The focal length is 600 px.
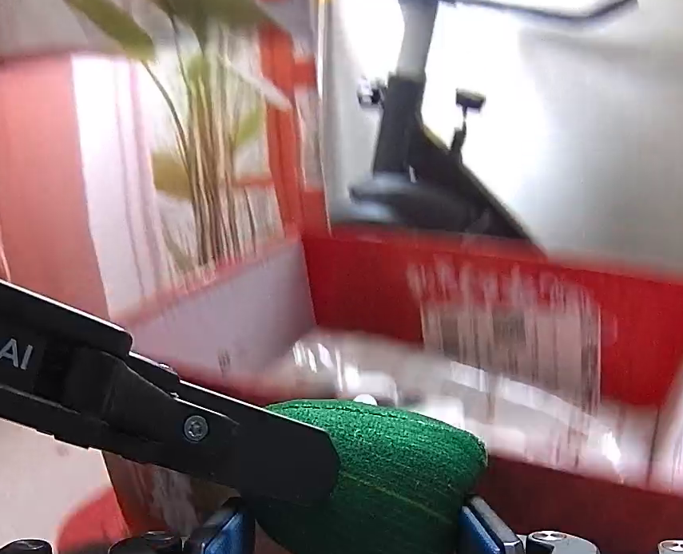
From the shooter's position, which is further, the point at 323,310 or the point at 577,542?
the point at 323,310

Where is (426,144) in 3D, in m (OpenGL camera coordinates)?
(0.131, 0.211, -0.920)

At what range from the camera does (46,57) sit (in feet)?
1.717

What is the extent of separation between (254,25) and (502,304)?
0.546m

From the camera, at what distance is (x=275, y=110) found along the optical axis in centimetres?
79.9

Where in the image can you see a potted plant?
(191,74)

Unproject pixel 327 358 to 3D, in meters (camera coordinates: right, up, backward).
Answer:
(-0.009, -0.053, -0.386)

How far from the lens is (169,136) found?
67.2cm

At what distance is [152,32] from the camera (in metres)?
0.622

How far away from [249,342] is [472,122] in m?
0.891

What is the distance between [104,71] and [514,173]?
804 millimetres

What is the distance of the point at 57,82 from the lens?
541 mm

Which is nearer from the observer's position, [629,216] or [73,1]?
[73,1]

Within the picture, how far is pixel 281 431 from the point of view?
12.7cm

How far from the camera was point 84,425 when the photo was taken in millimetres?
100

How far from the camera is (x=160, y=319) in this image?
33.5 cm

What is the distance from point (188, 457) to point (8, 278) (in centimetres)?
52.0

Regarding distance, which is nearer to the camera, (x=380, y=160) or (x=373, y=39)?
(x=380, y=160)
